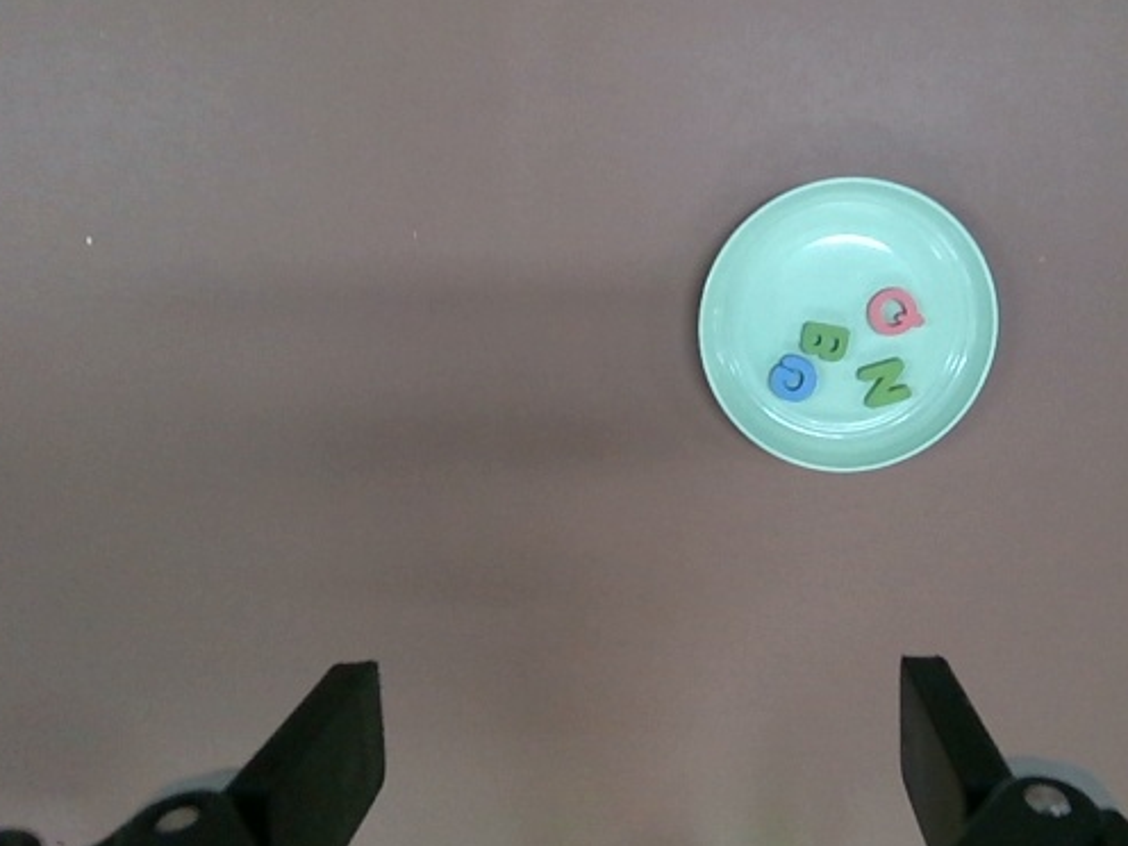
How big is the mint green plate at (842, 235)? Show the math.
Real size ≈ 19.8 cm
Edge pixels: (699, 325), (999, 325)
Apparent size = 999 − 699 = 300 px
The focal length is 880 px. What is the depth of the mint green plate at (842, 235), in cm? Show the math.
Distance from the camera = focal length × real size ÷ apparent size = 880 × 19.8 ÷ 300 = 58.1 cm
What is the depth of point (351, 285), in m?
0.607
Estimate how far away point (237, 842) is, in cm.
9.9
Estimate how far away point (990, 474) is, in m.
0.623
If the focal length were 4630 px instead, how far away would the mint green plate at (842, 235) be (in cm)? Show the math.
Distance from the camera = focal length × real size ÷ apparent size = 4630 × 19.8 ÷ 300 = 305.6 cm
